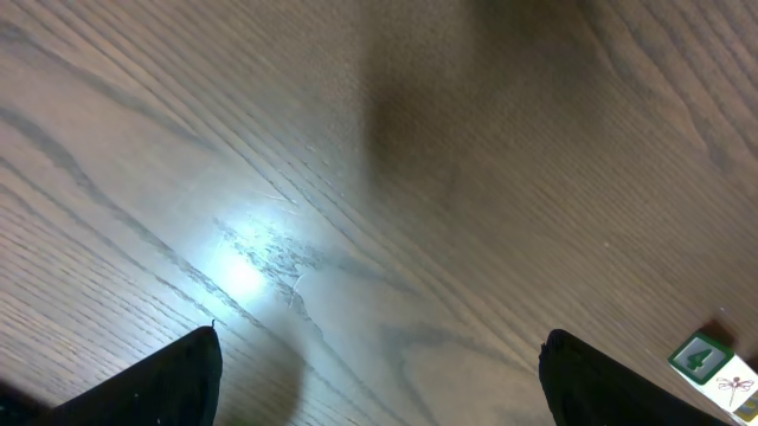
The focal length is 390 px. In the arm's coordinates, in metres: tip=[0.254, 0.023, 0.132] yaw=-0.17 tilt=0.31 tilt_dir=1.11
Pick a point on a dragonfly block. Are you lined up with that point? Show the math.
Dragonfly block: pixel (706, 362)
Going straight down, the gripper lands at: (359, 231)
Error right in the image ≈ 0.224 m
Error up in the image ≈ -0.083 m
Image right, in the arm's axes = (cos(yaw), sin(yaw)) = (cos(-0.17), sin(-0.17)) = (0.986, -0.169)
Image up, in the arm's axes = (-sin(yaw), cos(yaw)) = (0.169, 0.986)
Move = error right * image right + error up * image up = 0.224 * (0.986, -0.169) + (-0.083) * (0.169, 0.986) = (0.207, -0.120) m
New position = tip + move = (0.254, 0.023) + (0.207, -0.120) = (0.461, -0.097) m
Length of the move = sqrt(0.207^2 + (-0.120)^2) = 0.239 m
Lined up (within 0.02 m)? 0.239 >= 0.02, so no
